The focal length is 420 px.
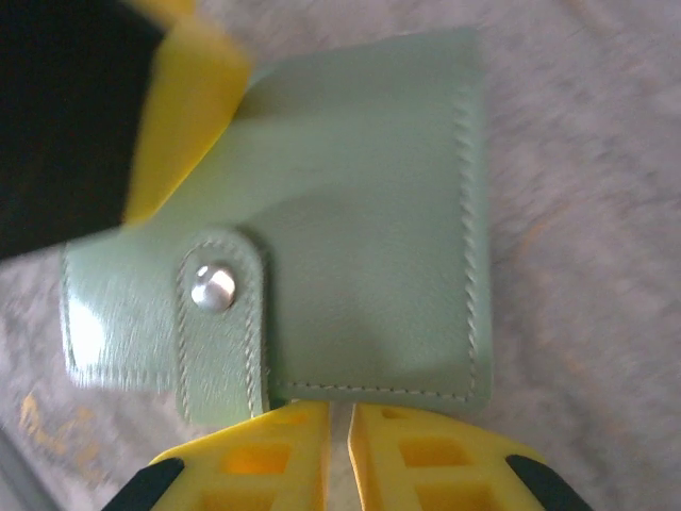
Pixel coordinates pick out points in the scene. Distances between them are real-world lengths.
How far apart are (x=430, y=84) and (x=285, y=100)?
29mm

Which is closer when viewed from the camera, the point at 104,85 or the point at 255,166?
the point at 104,85

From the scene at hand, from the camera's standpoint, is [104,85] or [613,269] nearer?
[104,85]

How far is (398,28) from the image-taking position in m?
0.099

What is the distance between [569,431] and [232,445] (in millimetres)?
65

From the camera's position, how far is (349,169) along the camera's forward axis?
8.2 cm

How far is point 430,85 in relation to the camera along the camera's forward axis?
0.079 metres

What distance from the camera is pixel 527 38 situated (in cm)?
9.0

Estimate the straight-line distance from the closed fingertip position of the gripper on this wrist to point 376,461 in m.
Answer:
0.030

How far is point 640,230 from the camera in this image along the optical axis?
0.081 metres

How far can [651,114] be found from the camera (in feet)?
0.269

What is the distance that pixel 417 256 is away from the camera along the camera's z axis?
0.078 metres

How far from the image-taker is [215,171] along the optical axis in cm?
8.7

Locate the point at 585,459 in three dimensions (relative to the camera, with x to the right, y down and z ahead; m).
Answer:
(0.048, 0.040, 0.081)

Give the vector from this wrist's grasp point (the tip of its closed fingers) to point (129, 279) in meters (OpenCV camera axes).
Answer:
(-0.049, -0.030, 0.001)

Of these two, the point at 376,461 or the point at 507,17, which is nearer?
the point at 376,461

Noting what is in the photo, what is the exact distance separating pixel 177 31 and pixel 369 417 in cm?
7.0

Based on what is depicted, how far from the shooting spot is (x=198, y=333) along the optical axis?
0.286ft

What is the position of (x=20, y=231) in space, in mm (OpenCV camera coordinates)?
(-48, -4, 61)

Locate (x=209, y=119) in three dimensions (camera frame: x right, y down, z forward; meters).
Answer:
(-0.025, -0.025, 0.077)

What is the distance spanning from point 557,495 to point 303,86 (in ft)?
0.269

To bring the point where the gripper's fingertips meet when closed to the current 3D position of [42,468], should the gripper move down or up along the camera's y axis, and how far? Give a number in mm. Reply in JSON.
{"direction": "down", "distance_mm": 27}

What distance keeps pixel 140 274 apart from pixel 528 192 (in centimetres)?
8.7

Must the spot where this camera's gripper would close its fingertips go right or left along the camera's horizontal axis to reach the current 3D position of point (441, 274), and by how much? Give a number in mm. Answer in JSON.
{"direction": "right", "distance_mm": 17}

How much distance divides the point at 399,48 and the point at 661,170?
5.7 cm
